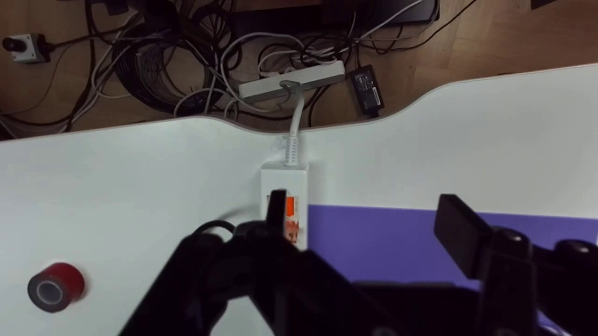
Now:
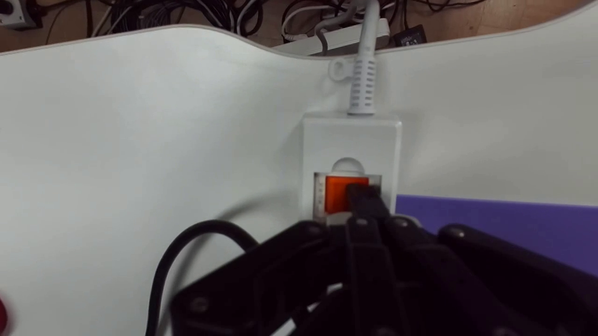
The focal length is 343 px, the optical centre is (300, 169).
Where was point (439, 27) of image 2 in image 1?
[385, 66]
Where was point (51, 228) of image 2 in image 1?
[116, 227]
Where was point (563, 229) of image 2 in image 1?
[400, 221]
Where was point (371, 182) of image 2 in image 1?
[294, 199]
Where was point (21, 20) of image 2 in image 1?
[33, 57]
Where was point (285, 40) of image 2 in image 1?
[260, 76]
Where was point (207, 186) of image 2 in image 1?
[210, 202]
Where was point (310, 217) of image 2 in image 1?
[265, 217]
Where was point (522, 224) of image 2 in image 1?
[380, 219]
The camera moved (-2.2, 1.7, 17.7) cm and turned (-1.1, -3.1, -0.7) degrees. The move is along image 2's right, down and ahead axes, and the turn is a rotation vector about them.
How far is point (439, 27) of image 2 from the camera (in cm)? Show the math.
Match in image 1: (385, 66)
Lens distortion: small
Corrected for the turn = (385, 66) rotated by (1.1, 3.1, 0.7) degrees = (407, 58)
Parallax in x = 407 − 439 = -32 px
Pixels from centre = 407 − 300 = 107 px
Depth = (focal length × move right − pixels from centre × move ahead) / parallax = (343 × (-2.2) − 107 × 17.7) / (-32) = (-754.6 − 1893.9) / (-32) = -2648.5 / (-32) = 82.8 cm
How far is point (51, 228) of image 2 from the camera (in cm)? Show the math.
Match in image 1: (116, 227)
Lens distortion: small
Corrected for the turn = (116, 227) rotated by (1.1, 3.1, 0.7) degrees = (139, 217)
Parallax in x = 139 − 51 = 88 px
Pixels from centre = 139 − 300 = -161 px
Depth = (focal length × move right − pixels from centre × move ahead) / parallax = (343 × (-2.2) − (-161) × 17.7) / 88 = (-754.6 − (-2849.7)) / 88 = 2095.1 / 88 = 23.8 cm
